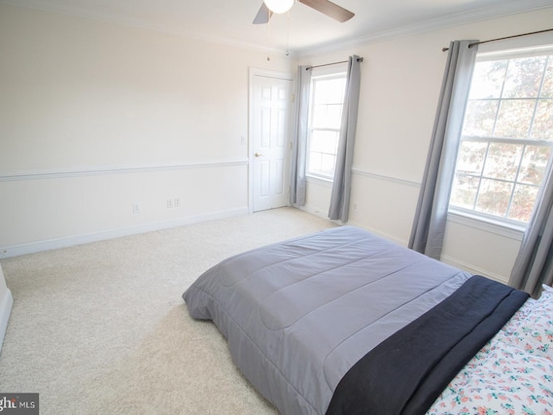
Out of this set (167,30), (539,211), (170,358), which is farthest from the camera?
(167,30)

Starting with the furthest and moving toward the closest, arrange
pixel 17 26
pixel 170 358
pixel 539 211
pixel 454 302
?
1. pixel 17 26
2. pixel 539 211
3. pixel 170 358
4. pixel 454 302

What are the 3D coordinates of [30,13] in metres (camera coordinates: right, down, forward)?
(-2.28, -1.80, 2.67)

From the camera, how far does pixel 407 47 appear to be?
9.99ft

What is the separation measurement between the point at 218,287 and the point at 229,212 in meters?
2.58

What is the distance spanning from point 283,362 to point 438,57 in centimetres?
312

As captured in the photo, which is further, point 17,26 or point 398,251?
point 17,26

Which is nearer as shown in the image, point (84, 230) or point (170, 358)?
point (170, 358)

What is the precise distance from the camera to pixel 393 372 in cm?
106

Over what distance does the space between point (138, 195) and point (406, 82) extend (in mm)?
3447

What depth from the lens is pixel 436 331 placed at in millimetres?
1254

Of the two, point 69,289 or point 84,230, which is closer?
point 69,289

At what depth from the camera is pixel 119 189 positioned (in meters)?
3.43

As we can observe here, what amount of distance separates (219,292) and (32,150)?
2597mm

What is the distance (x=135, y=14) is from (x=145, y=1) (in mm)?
443

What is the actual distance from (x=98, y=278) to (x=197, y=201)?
1.68 m

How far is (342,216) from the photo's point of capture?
3.98m

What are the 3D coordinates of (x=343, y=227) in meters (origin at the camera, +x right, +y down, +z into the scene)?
(0.60, 0.18, 2.48)

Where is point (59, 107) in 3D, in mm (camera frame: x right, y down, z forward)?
(-2218, -1026, 2941)

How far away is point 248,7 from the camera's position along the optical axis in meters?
2.61

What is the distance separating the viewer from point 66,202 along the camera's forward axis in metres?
3.16

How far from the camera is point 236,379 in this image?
166cm

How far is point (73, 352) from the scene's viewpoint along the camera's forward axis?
183 cm
